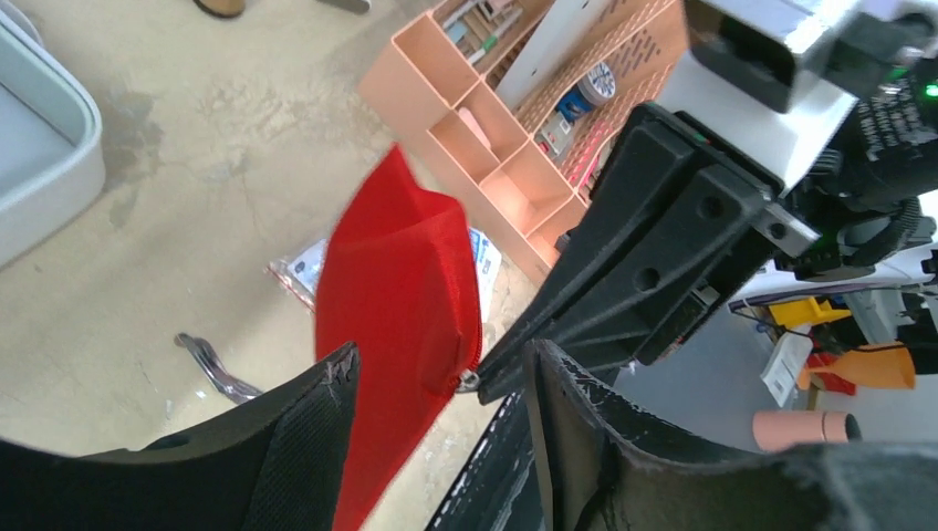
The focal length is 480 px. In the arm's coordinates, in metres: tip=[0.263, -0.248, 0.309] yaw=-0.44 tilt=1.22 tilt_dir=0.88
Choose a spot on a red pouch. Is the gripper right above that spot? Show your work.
Red pouch: at (398, 290)
Where the gripper would land: (254, 393)
Offset right in the image: about 0.004 m
Offset up in the image: about 0.031 m
Image right, in the arm's axes = (cos(yaw), sin(yaw)) = (cos(-0.44), sin(-0.44)) = (0.905, -0.426)
Image up, in the arm's axes = (-sin(yaw), cos(yaw)) = (0.426, 0.905)
Move = offset right * image right + offset up * image up = 0.004 * (0.905, -0.426) + 0.031 * (0.426, 0.905) = (0.017, 0.026) m
Target = tip + move = (0.263, -0.248) + (0.017, 0.026) = (0.280, -0.222) m
Distance to move = sqrt(0.017^2 + 0.026^2) = 0.031 m
Lined up (within 0.02 m)? 0.031 >= 0.02, so no
